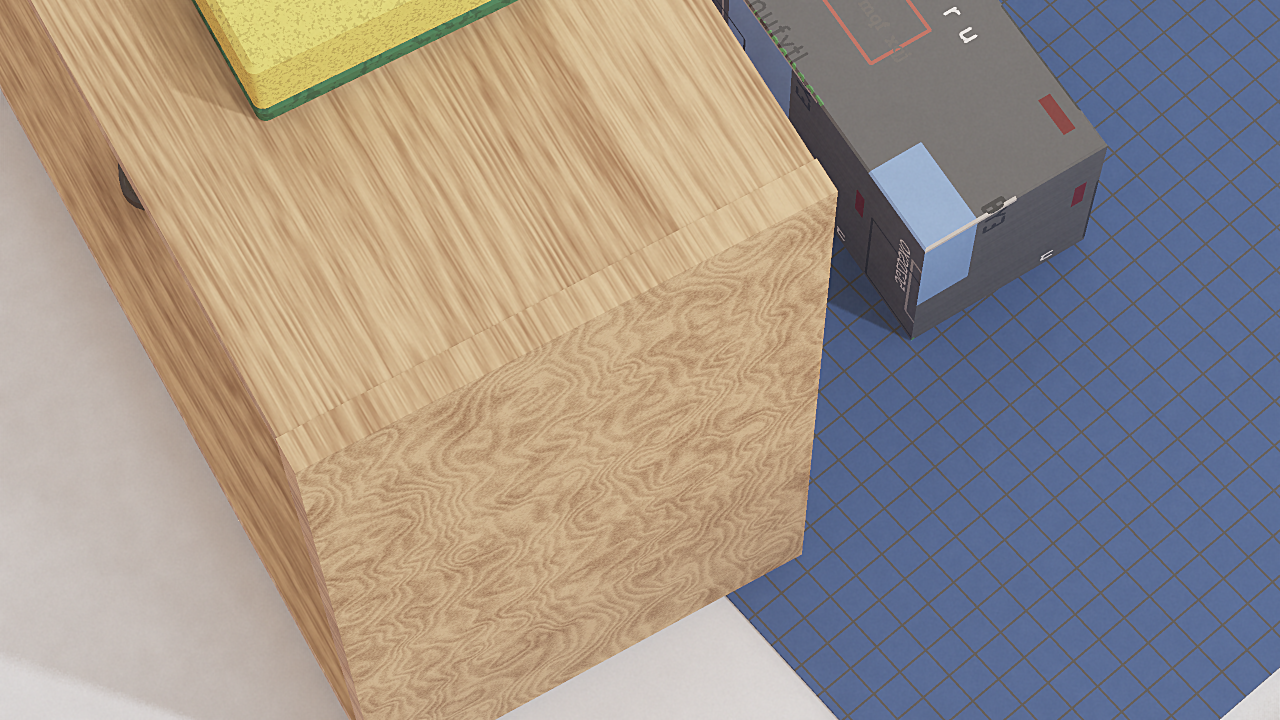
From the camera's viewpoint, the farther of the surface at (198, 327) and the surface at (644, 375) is the surface at (198, 327).
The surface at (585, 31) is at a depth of 927 mm.
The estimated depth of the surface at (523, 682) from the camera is 1127 mm.
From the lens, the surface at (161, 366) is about 1182 mm away.
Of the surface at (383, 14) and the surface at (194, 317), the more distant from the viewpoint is the surface at (194, 317).
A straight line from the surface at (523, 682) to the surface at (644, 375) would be 207 mm long.
